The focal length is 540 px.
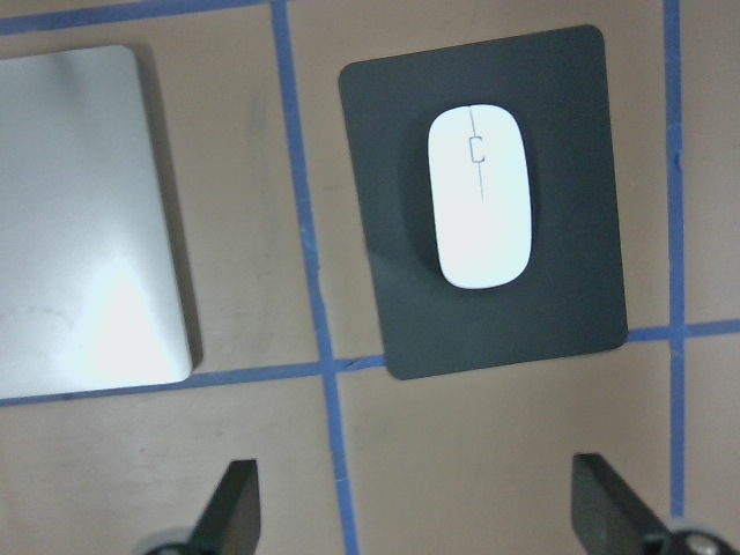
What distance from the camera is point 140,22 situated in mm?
327

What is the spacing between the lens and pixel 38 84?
12.97 inches

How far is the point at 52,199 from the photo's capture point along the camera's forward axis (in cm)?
34.3

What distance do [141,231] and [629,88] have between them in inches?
12.65

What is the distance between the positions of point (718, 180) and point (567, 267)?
0.363 ft

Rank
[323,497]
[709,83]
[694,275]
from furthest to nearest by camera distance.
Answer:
[323,497]
[694,275]
[709,83]

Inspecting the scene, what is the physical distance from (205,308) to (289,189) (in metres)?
0.098

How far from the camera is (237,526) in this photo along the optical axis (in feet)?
0.405

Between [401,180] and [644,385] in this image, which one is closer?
[401,180]

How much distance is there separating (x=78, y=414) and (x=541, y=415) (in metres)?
0.324

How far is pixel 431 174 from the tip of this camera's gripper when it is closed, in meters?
0.203

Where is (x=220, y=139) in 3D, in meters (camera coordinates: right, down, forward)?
(-0.096, -0.088, 0.340)

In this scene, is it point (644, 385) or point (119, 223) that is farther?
point (644, 385)

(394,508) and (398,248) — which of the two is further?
(394,508)

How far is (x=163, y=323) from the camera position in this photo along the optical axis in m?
0.356

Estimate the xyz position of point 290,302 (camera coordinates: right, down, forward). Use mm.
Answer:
(-55, 17, 360)

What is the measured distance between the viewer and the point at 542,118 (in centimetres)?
33.8

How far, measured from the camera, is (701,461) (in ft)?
1.259

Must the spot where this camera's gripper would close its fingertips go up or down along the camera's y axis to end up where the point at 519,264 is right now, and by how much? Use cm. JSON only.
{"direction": "up", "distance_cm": 6.6}

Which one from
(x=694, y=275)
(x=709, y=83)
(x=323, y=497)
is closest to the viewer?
(x=709, y=83)

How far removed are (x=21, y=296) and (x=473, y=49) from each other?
333 millimetres

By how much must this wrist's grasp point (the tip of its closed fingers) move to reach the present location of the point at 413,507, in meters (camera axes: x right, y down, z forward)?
(0.018, 0.109, 0.229)

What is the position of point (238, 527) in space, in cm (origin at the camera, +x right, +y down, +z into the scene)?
(-3.1, 5.8, 12.5)

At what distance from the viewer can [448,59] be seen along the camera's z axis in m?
0.332

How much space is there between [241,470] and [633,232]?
30.6cm

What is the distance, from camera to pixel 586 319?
14.25 inches

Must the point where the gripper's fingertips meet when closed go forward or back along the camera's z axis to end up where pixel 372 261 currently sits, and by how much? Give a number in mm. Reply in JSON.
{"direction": "forward", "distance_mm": 195}
